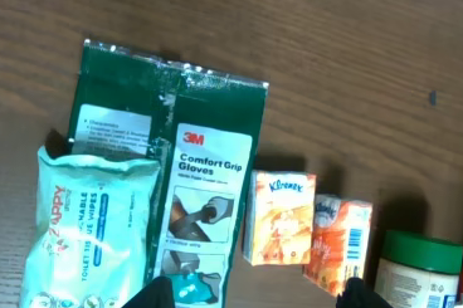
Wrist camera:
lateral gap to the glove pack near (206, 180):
Left: 3.6 centimetres.
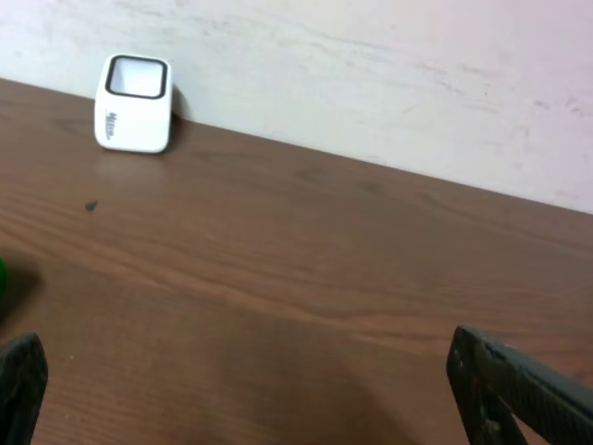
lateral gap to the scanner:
Left: 12.7 centimetres.
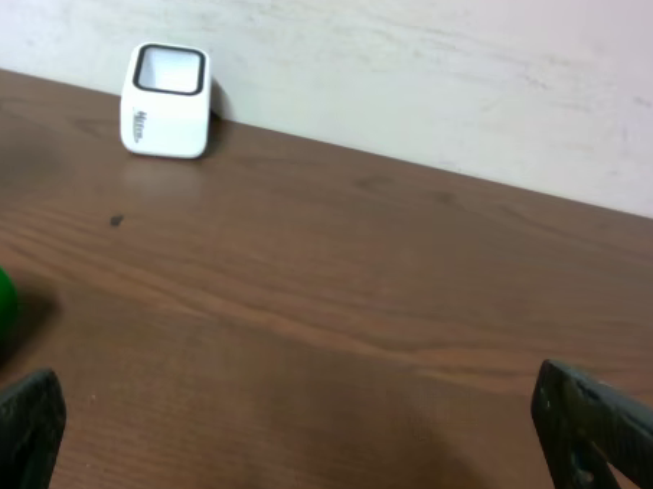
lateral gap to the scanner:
Left: 12.5 centimetres.
